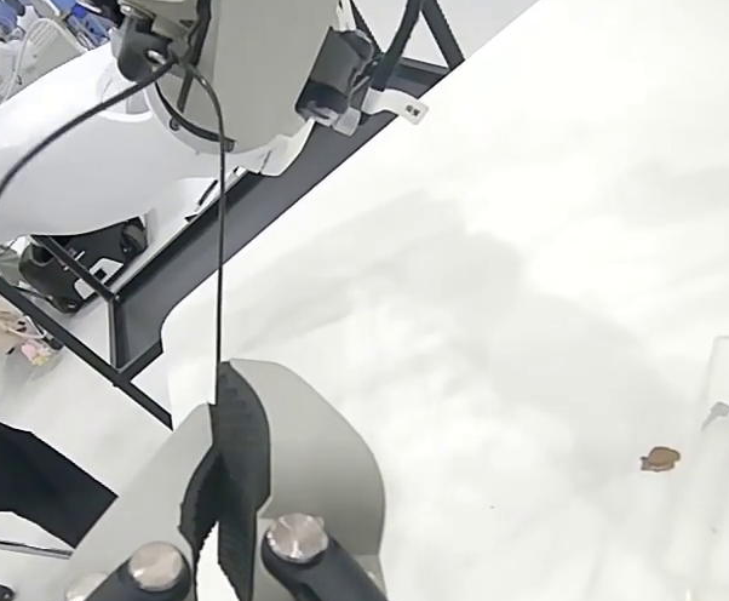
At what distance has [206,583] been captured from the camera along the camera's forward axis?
0.320 m

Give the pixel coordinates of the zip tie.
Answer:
(221, 267)

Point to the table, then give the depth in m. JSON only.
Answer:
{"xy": [696, 99], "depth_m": 0.384}

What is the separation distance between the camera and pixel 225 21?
11.8 cm

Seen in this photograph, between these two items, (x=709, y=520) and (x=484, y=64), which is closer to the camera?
(x=709, y=520)

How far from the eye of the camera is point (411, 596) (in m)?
0.266

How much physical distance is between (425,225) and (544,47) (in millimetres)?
190

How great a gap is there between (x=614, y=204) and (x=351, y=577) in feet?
1.092

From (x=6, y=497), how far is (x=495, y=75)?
85.3cm

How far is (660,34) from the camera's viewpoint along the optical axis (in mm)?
443

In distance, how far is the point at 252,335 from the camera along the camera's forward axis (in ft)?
1.553

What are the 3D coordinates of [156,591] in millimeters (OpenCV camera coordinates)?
(-27, 38, 69)

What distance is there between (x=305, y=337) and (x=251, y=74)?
0.313 metres

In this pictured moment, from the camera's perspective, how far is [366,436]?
13.50 inches

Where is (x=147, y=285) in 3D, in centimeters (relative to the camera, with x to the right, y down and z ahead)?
(-38.6, -2.3, 99.0)

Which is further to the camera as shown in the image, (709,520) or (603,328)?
(603,328)

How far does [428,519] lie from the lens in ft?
0.948

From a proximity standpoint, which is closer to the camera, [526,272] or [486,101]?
[526,272]

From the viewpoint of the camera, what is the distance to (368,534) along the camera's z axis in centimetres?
8.7
